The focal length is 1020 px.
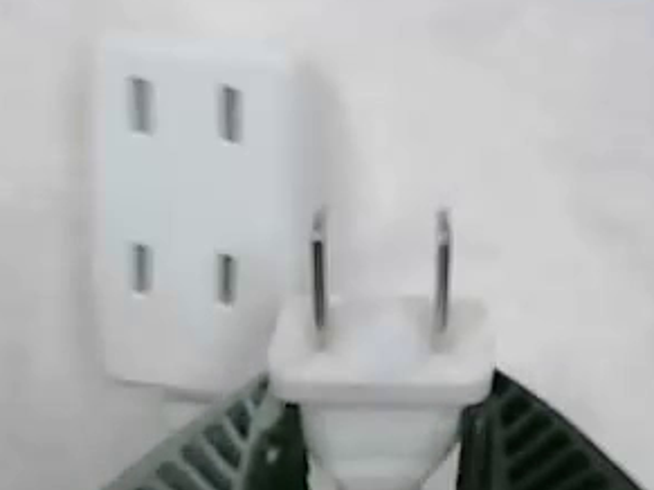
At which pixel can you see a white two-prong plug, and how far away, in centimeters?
(376,356), 12.2 centimeters

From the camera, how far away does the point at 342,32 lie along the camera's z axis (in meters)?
0.144

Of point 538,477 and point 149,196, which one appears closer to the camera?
point 538,477

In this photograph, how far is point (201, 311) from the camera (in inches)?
6.38

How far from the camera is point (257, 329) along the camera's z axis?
0.528ft

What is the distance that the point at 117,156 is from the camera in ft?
0.511

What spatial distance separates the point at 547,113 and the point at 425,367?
4.5 centimetres

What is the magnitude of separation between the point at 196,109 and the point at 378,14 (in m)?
0.031

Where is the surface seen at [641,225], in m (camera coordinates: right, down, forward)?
(0.046, -0.003, 0.147)

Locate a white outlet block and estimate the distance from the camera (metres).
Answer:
(196,207), 0.157 metres

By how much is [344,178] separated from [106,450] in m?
0.063

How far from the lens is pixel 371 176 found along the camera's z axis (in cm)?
15.1

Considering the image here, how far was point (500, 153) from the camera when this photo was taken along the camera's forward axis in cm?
14.7

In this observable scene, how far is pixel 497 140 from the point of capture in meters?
0.146

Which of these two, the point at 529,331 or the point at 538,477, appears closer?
the point at 538,477

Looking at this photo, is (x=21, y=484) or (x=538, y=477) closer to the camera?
(x=538, y=477)

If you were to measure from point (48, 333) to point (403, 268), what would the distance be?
5.9cm

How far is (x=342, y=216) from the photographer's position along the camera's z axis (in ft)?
0.504

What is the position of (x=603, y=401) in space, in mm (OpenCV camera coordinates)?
(43, 24, 157)
